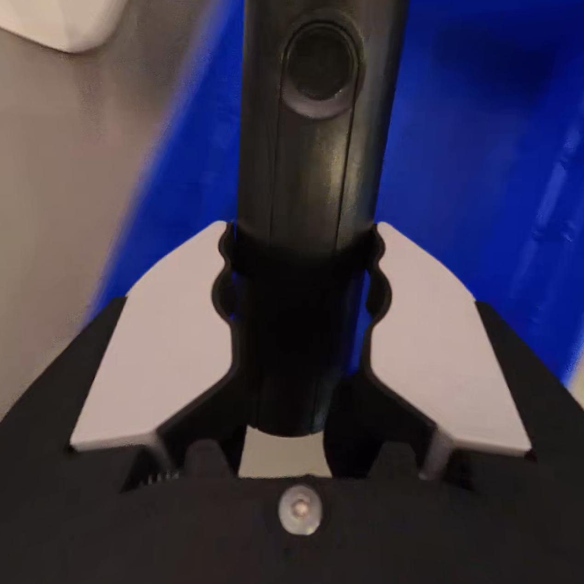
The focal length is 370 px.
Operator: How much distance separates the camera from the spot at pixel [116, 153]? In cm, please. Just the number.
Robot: 26.1
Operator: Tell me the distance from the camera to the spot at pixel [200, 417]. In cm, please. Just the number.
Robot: 7.0
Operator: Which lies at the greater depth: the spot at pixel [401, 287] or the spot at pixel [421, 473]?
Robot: spot at pixel [401, 287]
